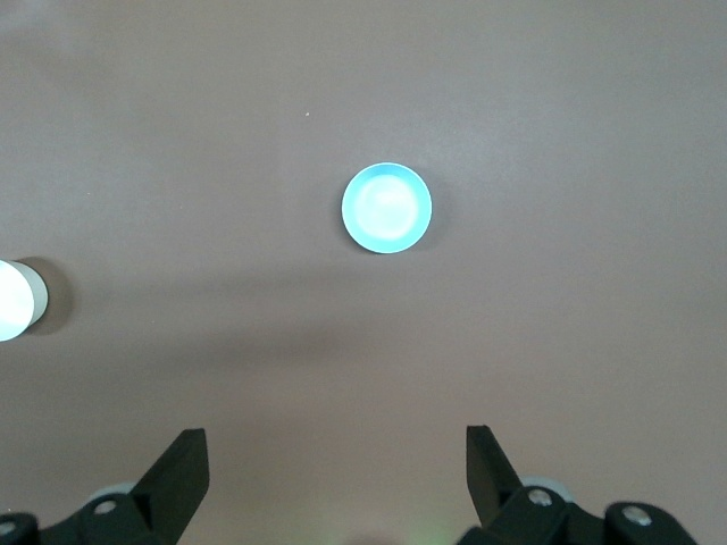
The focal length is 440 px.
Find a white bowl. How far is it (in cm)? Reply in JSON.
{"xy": [14, 300], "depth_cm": 60.6}
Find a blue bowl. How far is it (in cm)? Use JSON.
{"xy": [386, 207], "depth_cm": 62.8}
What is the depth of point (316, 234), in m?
0.644
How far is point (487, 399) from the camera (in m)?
0.676
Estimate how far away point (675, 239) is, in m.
0.631
